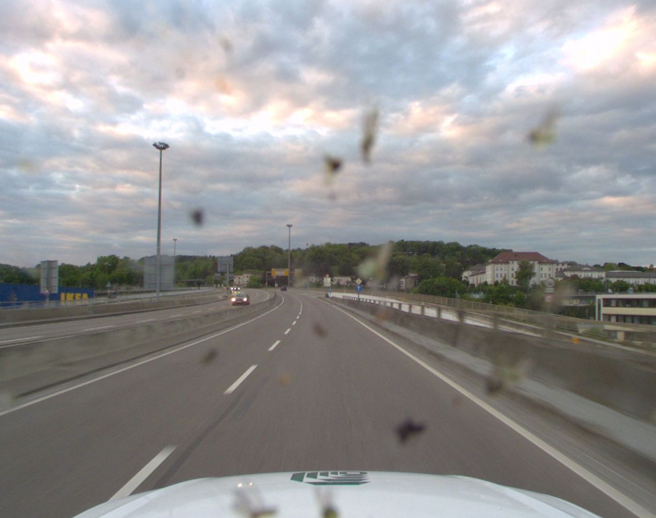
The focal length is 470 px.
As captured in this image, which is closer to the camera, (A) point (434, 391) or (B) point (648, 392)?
(B) point (648, 392)

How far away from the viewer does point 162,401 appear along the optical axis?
6.71 metres

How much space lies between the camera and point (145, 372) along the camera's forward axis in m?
9.47

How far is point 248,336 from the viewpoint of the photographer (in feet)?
58.0

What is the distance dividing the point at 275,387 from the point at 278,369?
1976mm

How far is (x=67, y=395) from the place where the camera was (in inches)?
287

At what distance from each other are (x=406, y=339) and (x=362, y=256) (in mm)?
25140

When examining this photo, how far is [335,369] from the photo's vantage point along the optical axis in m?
9.62

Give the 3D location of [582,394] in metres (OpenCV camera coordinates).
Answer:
(3.26, 1.72, 5.93)

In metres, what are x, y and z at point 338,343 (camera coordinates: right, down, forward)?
(0.35, 2.68, 14.83)

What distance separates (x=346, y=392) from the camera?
7180mm

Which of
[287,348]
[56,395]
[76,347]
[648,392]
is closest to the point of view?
[648,392]

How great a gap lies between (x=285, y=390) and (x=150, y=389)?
2.32 metres

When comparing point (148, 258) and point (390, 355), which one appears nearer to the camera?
point (390, 355)

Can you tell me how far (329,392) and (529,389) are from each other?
2.90 metres

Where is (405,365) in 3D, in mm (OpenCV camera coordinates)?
(1683, 2285, 10051)

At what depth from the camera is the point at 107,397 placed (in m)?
7.15

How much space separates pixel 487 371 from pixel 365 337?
8754mm

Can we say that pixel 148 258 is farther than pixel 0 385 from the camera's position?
Yes

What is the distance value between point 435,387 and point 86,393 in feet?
18.7

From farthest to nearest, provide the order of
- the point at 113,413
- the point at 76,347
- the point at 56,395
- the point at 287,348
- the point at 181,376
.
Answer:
the point at 287,348 > the point at 76,347 > the point at 181,376 > the point at 56,395 > the point at 113,413

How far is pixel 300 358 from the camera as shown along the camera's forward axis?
11194 millimetres

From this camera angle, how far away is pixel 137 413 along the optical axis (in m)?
6.10
